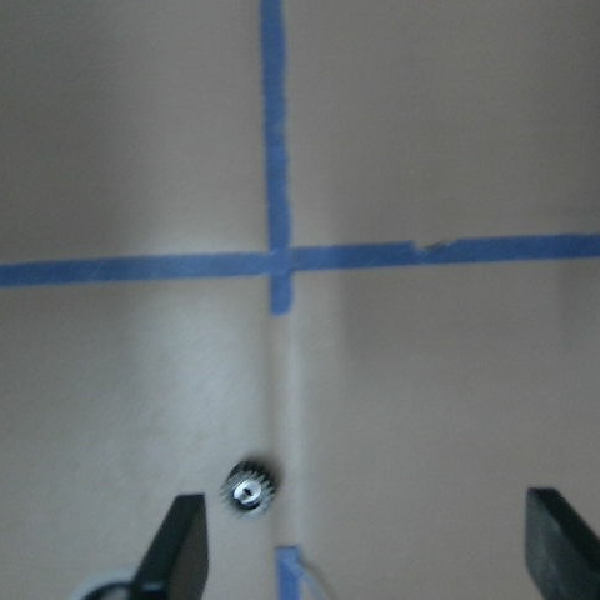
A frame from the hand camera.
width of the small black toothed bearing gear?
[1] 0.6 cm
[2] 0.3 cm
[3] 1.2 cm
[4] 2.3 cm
4
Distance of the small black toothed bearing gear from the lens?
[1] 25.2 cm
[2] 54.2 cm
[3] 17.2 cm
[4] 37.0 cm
1
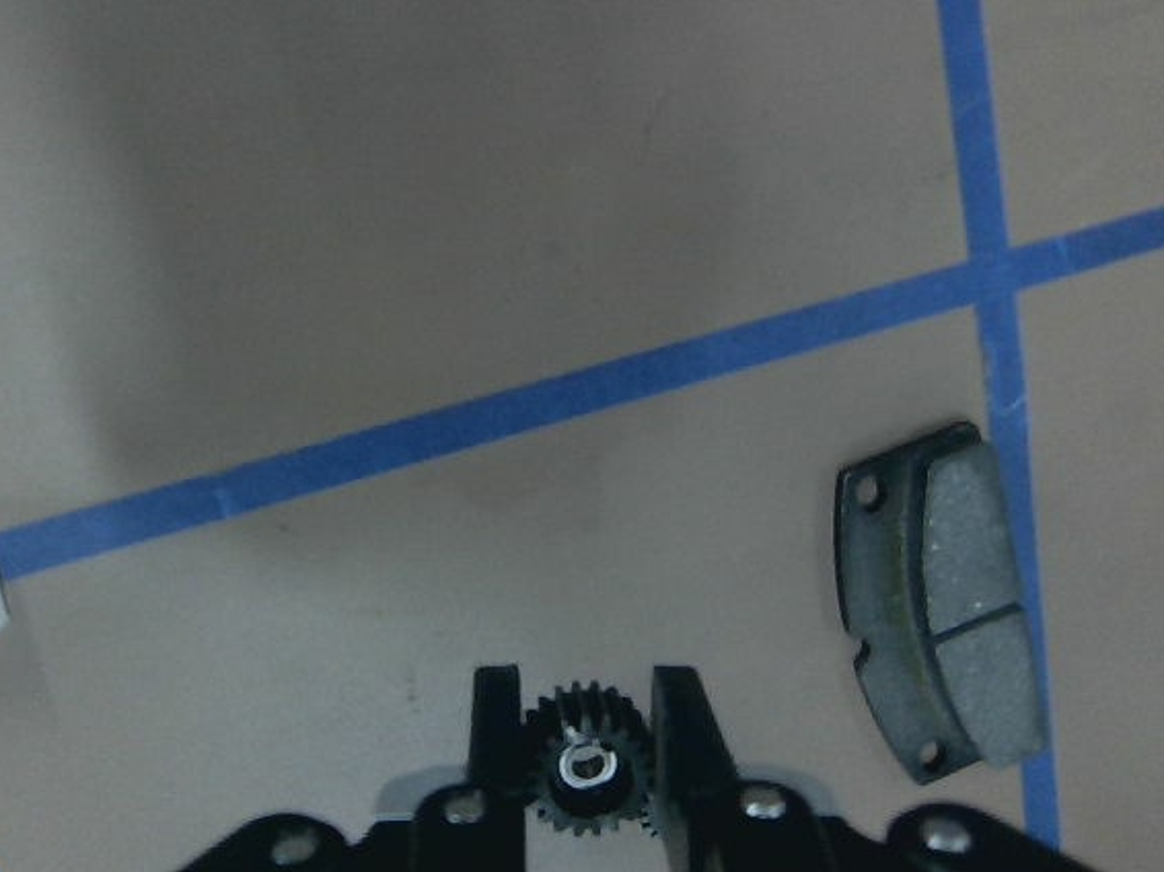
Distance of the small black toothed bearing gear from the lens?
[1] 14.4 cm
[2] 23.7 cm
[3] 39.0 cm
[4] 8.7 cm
1
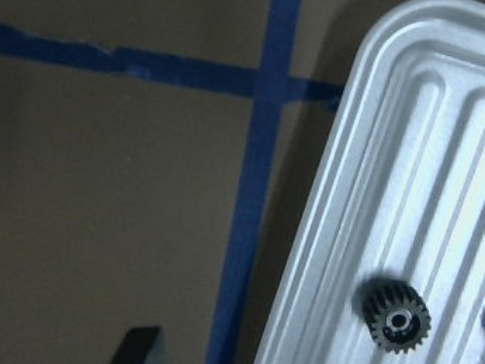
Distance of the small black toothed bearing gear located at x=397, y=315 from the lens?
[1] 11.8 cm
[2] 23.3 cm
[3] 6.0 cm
2
